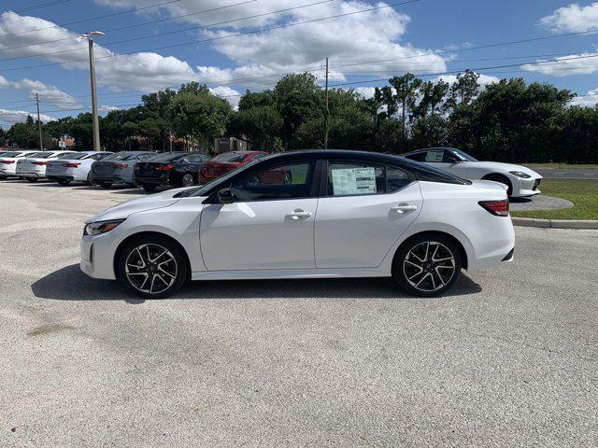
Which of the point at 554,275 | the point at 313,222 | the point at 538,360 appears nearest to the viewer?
the point at 538,360

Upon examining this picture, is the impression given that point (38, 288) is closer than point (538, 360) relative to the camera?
No

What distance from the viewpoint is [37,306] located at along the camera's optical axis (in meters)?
4.64

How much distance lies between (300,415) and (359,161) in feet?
9.45

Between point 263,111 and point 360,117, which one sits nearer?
point 360,117

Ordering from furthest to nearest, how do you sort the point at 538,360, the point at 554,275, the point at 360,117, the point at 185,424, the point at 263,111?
the point at 263,111 > the point at 360,117 > the point at 554,275 > the point at 538,360 > the point at 185,424

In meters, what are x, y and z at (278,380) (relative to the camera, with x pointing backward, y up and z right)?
(-3.18, -1.09, -0.14)

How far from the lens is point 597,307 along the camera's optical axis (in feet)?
15.0

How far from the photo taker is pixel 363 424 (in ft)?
8.84

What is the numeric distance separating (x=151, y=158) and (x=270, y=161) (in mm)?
12807

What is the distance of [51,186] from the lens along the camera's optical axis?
19391mm

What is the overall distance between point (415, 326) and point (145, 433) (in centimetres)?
245

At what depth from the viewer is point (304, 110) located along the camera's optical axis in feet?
207

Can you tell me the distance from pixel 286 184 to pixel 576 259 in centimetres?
443

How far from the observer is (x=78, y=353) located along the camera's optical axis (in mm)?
3590

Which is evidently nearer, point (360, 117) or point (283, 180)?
point (283, 180)

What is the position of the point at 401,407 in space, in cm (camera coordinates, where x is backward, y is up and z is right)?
(-286, -115, 64)

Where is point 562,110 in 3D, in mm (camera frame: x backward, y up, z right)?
(-37000, 9164, 21308)

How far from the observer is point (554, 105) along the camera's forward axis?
37.4 m

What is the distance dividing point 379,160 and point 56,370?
355 cm

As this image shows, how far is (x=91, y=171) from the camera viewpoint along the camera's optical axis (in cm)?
1806

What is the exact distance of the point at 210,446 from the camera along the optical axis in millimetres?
2494

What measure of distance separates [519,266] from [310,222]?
323 centimetres
